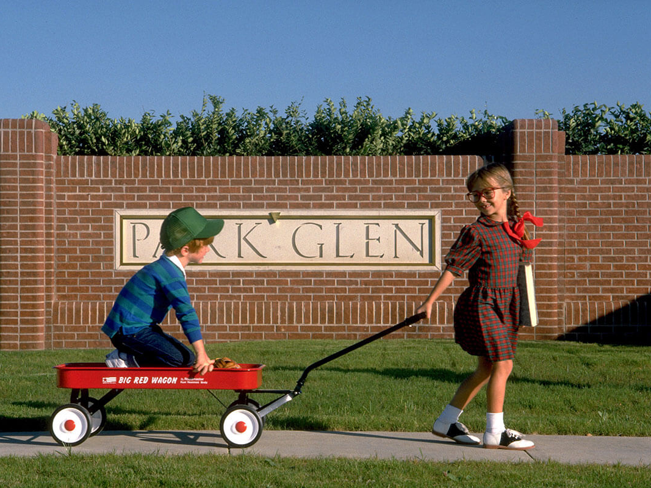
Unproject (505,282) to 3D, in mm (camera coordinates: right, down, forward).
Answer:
(1088, 231, 5053)

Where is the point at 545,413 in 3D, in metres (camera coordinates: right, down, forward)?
(1.67, 1.29, 6.37)

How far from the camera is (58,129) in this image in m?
11.5

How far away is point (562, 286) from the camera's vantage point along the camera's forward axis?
10817 mm

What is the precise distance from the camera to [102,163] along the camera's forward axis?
10.8m

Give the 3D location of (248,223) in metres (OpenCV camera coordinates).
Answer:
(-1.00, -0.26, 10.77)

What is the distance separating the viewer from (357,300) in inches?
425

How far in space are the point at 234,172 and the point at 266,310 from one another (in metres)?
1.84

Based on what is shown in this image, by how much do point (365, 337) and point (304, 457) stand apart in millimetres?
6077

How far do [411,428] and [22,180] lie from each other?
22.5 ft

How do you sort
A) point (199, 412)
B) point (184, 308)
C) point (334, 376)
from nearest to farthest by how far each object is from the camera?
point (184, 308) → point (199, 412) → point (334, 376)

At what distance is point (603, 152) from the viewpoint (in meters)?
11.6

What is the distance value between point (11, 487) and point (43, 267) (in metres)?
6.90

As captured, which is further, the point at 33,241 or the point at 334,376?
the point at 33,241

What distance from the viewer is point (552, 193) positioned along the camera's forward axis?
420 inches

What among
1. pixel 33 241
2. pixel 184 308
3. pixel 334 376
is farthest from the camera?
pixel 33 241

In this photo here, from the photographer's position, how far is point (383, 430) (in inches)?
224

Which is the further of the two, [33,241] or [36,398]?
[33,241]

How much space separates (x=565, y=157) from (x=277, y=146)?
13.1 feet

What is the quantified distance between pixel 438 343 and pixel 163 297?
225 inches

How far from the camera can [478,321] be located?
4.97m

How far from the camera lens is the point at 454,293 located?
424 inches

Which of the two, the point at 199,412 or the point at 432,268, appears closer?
the point at 199,412
